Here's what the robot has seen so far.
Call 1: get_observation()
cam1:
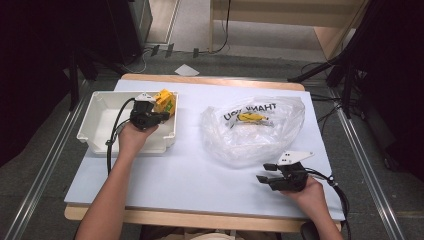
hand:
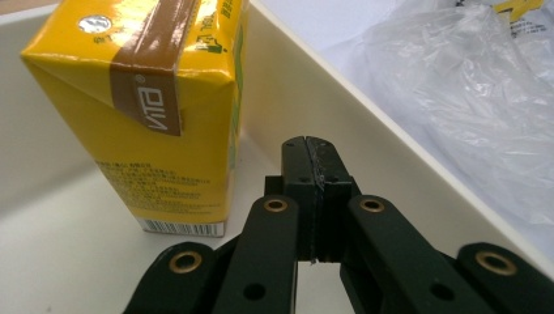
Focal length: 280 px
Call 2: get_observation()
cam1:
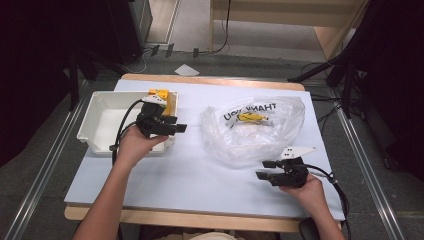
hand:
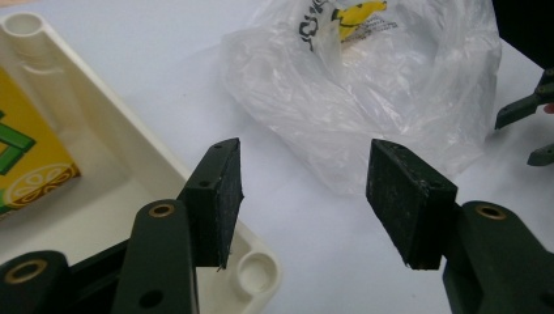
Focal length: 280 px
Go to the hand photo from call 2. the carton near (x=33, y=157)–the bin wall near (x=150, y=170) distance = 0.062 meters
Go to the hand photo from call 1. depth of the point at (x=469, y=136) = 0.177 meters
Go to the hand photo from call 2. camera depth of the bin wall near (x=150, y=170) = 0.159 meters
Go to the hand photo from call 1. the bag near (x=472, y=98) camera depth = 0.170 meters
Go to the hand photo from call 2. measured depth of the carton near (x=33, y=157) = 0.152 meters
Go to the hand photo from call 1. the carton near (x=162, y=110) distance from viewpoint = 0.065 meters
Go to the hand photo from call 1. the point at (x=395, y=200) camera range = 0.111 meters
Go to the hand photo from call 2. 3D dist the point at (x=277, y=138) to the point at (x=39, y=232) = 0.177 meters
